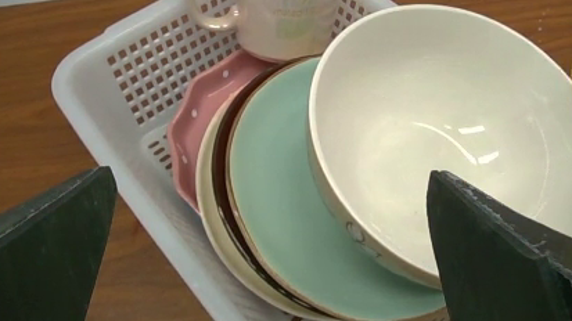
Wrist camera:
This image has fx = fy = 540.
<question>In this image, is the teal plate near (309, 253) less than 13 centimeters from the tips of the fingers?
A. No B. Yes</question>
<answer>A</answer>
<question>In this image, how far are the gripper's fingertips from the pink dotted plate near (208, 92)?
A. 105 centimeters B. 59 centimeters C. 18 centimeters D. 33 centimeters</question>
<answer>D</answer>
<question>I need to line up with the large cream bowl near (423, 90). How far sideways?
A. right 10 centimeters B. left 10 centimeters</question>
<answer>A</answer>
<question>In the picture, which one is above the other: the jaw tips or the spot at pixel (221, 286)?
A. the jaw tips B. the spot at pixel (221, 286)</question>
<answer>A</answer>
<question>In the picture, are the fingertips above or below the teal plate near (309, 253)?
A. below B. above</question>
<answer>B</answer>
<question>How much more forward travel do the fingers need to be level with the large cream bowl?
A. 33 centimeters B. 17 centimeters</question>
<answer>B</answer>
